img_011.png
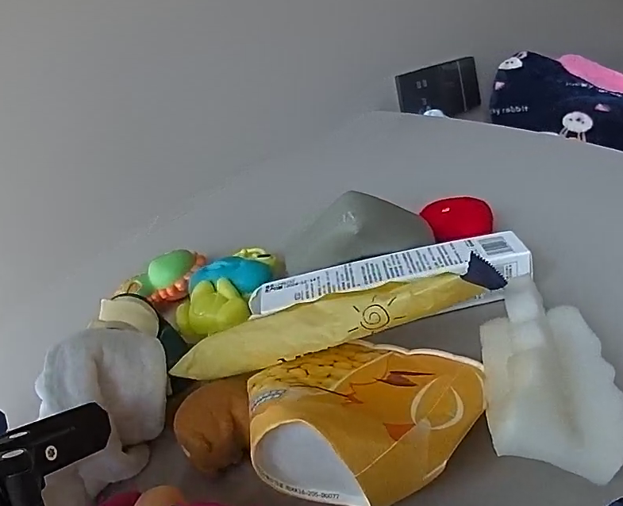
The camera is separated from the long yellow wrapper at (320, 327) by 184 mm.
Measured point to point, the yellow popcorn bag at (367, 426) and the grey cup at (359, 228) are 124 mm apart.
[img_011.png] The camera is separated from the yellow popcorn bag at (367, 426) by 141 mm.
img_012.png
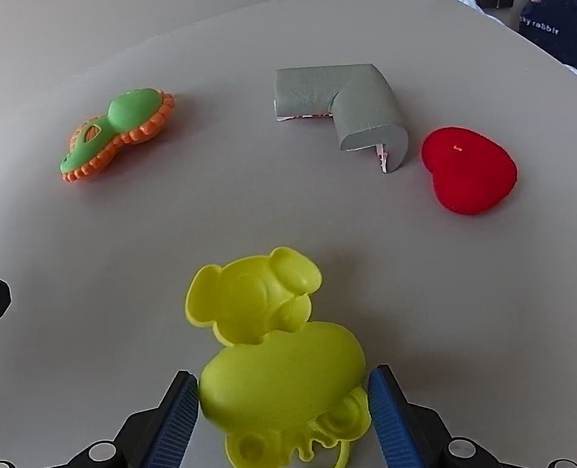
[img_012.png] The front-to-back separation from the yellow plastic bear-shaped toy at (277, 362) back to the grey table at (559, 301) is 31 mm.
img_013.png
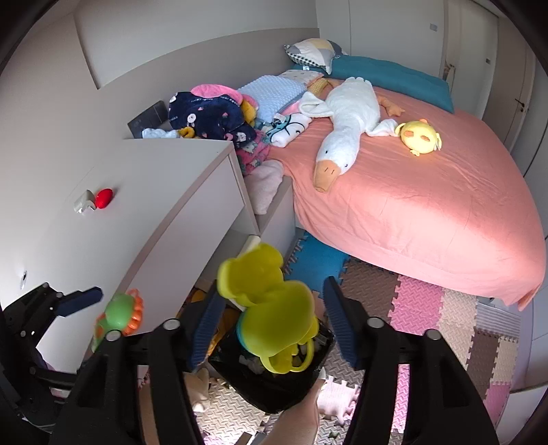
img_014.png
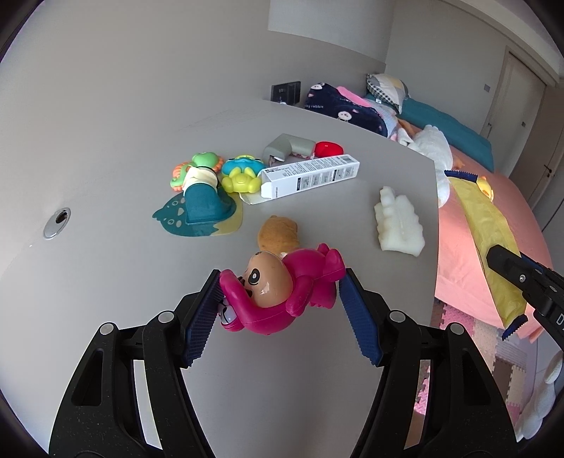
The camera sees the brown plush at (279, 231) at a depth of 188 mm.
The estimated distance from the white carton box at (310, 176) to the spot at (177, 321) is 228 mm.
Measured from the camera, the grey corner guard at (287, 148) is 295 mm away.
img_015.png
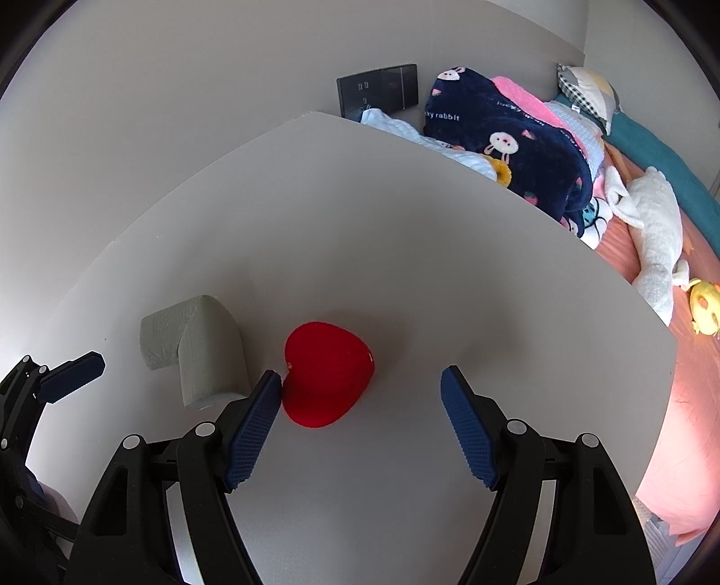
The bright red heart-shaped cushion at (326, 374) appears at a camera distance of 115 mm.
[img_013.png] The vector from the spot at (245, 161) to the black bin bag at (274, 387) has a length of 857 mm.
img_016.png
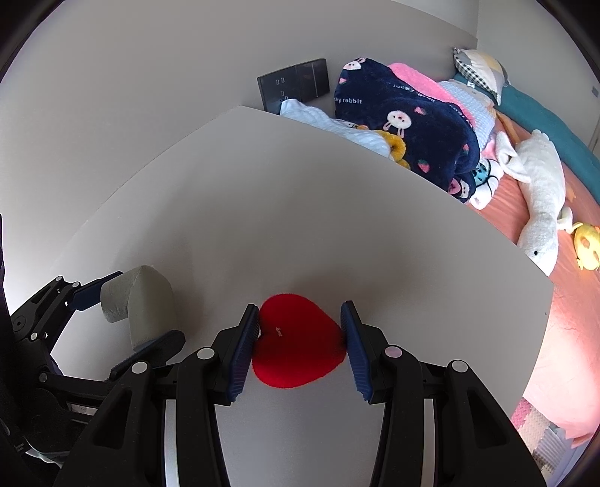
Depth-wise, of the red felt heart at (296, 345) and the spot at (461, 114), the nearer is the red felt heart at (296, 345).
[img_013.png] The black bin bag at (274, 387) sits 661 mm from the camera.
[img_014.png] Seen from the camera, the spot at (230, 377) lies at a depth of 125 mm.
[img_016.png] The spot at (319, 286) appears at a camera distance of 151 mm.
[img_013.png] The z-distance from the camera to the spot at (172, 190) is 318 mm.
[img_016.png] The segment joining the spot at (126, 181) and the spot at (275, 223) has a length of 266 mm.
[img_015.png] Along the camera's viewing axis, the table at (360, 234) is 182 mm out.
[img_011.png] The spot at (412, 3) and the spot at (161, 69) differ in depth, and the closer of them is the spot at (161, 69).
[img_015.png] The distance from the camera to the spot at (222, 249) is 189 mm.
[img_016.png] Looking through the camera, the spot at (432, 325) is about 127 mm away.
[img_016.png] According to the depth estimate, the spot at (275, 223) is 183 mm from the camera.
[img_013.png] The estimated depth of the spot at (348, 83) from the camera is 856 mm.
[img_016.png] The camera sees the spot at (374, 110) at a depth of 336 mm.
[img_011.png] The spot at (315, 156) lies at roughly 515 mm from the camera.
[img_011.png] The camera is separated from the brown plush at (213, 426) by 183 mm.
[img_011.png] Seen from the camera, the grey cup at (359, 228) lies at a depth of 247 mm.
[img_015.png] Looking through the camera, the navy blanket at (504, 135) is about 299 mm away.
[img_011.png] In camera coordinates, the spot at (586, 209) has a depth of 307 mm.
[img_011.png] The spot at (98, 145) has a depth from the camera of 442 mm.
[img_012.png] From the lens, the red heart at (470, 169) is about 153 mm away.
